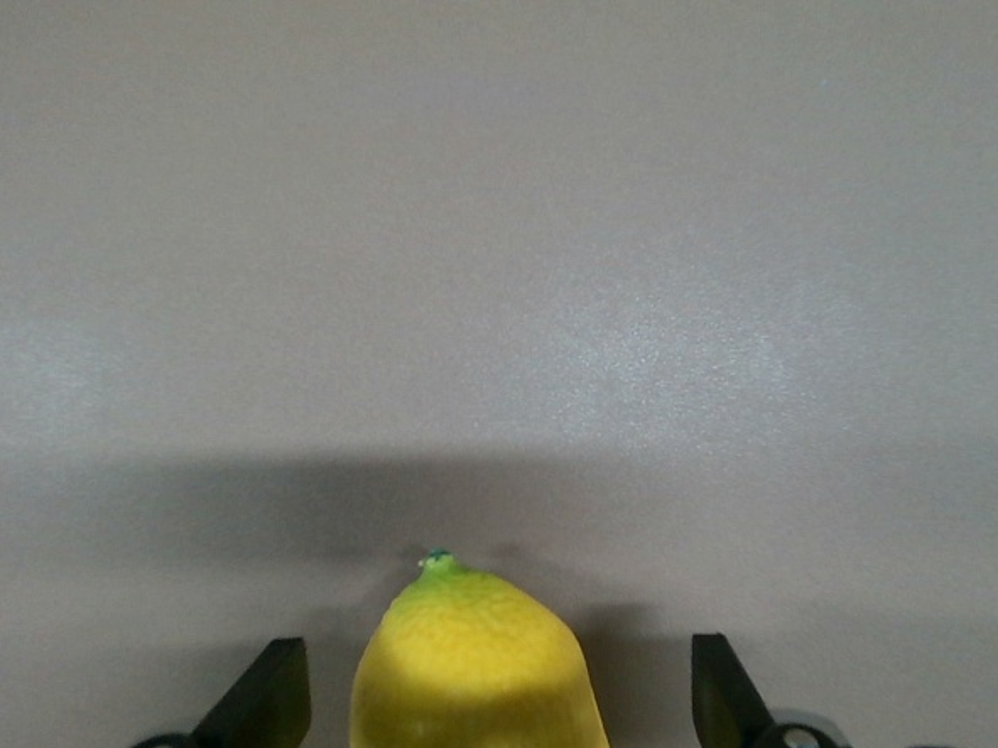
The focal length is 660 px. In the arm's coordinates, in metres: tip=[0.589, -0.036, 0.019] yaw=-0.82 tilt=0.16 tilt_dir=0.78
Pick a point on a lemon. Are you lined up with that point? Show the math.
Lemon: pixel (475, 716)
Where the gripper would land: (501, 645)
Gap right in the image ≈ -0.005 m
Gap up in the image ≈ -0.007 m
Image right, in the arm's axes = (cos(yaw), sin(yaw)) = (cos(-0.82), sin(-0.82)) = (0.682, -0.731)
Image up, in the arm's axes = (-sin(yaw), cos(yaw)) = (0.731, 0.682)
Move = gap right × image right + gap up × image up = -0.005 × (0.682, -0.731) + (-0.007) × (0.731, 0.682) = (-0.009, -0.001) m
Target = tip + move = (0.589, -0.036) + (-0.009, -0.001) = (0.580, -0.037) m
Distance to move = √((-0.009)² + (-0.001)²) = 0.009 m
Lined up (within 0.02 m)? 0.009 < 0.02, so yes
